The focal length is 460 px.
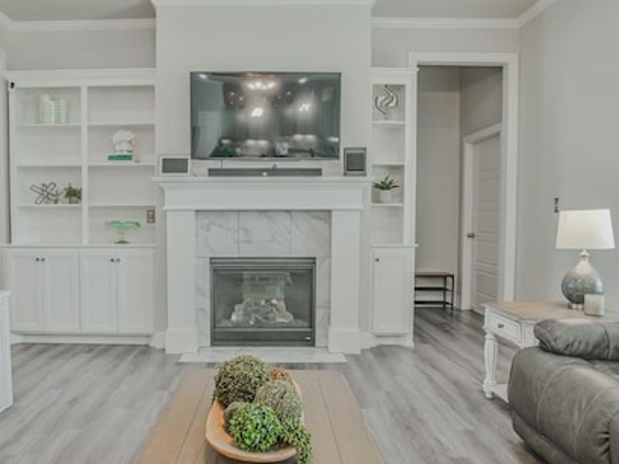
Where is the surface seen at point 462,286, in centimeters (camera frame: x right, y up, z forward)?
(186, -68, 592)

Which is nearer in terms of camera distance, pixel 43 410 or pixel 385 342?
pixel 43 410

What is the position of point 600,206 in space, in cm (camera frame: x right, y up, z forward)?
(207, 18, 356)

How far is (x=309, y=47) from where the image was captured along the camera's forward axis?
4003 millimetres

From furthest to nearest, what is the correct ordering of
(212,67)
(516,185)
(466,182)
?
(466,182) → (516,185) → (212,67)

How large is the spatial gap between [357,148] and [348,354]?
1737 millimetres

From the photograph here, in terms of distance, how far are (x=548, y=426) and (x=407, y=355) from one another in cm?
189

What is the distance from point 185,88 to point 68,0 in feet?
4.10

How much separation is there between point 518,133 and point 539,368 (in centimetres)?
303

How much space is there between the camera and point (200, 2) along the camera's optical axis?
3.87 m

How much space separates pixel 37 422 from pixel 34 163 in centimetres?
258

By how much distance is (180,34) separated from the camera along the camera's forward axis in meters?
3.89

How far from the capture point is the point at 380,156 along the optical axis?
179 inches

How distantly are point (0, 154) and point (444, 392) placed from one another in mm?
4275

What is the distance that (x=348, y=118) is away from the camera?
4061 millimetres

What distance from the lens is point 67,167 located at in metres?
4.21

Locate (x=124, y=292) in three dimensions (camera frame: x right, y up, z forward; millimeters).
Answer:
(-1663, -544, 3980)

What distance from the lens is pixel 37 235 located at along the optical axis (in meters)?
4.24

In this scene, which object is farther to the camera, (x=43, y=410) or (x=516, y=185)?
(x=516, y=185)

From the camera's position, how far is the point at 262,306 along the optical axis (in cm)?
407

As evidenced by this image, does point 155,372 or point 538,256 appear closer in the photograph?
point 155,372

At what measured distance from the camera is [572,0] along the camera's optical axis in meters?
3.88

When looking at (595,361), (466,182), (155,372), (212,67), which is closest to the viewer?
(595,361)
